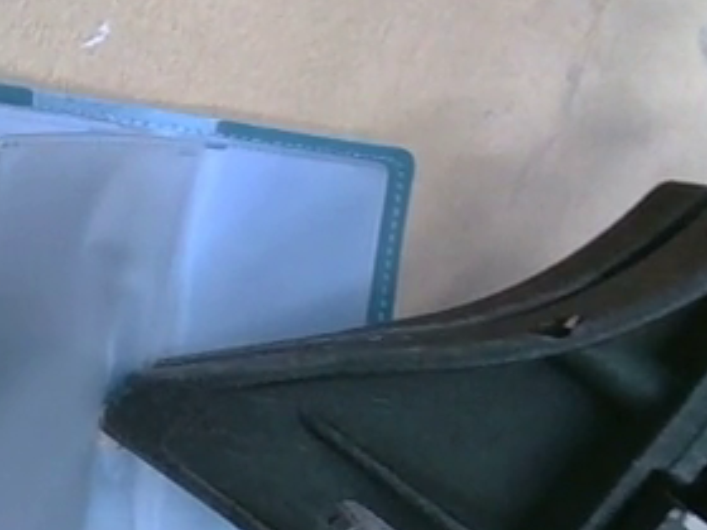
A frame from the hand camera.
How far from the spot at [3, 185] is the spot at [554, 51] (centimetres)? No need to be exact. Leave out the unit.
16

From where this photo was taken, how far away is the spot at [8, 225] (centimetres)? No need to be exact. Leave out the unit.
18

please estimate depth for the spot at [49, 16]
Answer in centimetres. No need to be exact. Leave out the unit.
18

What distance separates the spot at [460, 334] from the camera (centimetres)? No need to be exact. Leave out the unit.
20

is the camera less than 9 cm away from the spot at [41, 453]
no

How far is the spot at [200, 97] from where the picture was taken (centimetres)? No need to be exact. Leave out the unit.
21

